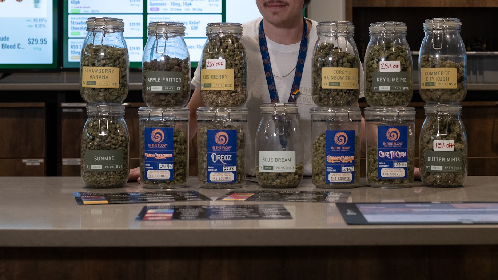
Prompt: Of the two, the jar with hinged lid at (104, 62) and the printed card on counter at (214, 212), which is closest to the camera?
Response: The printed card on counter is closest.

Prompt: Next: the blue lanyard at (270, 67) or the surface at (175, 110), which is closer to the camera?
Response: The surface at (175, 110) is nearer the lens.

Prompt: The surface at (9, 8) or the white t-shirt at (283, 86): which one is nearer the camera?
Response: Going with the white t-shirt at (283, 86).

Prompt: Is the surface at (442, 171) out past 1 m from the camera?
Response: yes

